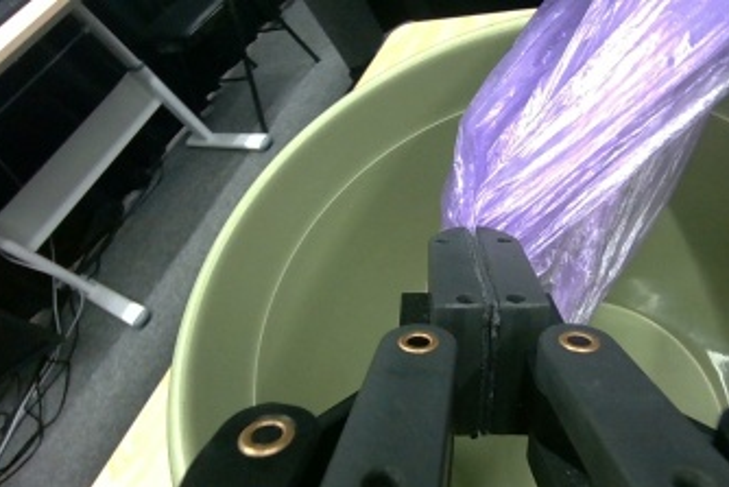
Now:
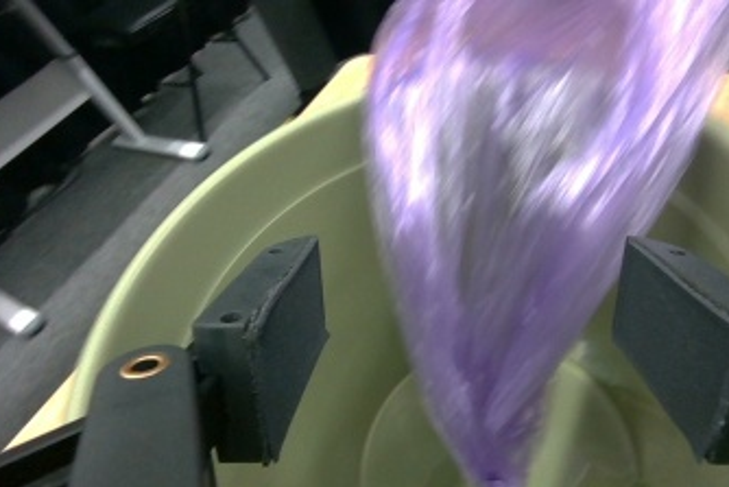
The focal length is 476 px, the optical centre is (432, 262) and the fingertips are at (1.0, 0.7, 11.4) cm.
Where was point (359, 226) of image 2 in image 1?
[415, 194]
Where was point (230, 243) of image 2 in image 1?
[297, 224]
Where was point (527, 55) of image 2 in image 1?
out of view
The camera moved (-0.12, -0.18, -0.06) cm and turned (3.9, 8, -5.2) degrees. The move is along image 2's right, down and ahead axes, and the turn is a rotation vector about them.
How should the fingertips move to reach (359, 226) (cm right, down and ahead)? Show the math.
Match in image 1: (415, 194)
Lens distortion: small
With the camera's turn undone = (415, 194) rotated by (-3.9, -8, 5.2) degrees = (353, 222)
Parallax in x = 353 - 359 = -6 px, too small to triangulate
Estimated depth ~ 23.9 cm
Right of the camera = (x - centre x) * depth / focal length = (359 - 432) * 23.9 / 476 = -3.7 cm
Down from the camera = (y - centre y) * depth / focal length = (226 - 262) * 23.9 / 476 = -1.8 cm
Offset = (right, down, depth) - fingertips = (-3.7, -1.8, 23.9) - (1.0, 0.7, 11.4) = (-4.7, -2.5, 12.5) cm
Would the fingertips close on that exact spot? no
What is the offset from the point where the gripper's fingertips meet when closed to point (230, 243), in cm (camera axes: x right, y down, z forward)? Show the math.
Match in image 1: (297, 224)
Lens distortion: small
With the camera's turn undone = (297, 224) rotated by (-3.9, -8, 5.2) degrees = (225, 240)
Parallax in x = 225 - 230 = -5 px, too small to triangulate
Estimated depth ~ 19.6 cm
Right of the camera = (x - centre x) * depth / focal length = (230 - 432) * 19.6 / 476 = -8.3 cm
Down from the camera = (y - centre y) * depth / focal length = (243 - 262) * 19.6 / 476 = -0.8 cm
Offset = (right, down, depth) - fingertips = (-8.3, -0.8, 19.6) - (1.0, 0.7, 11.4) = (-9.3, -1.5, 8.2) cm
Would the fingertips close on that exact spot? no
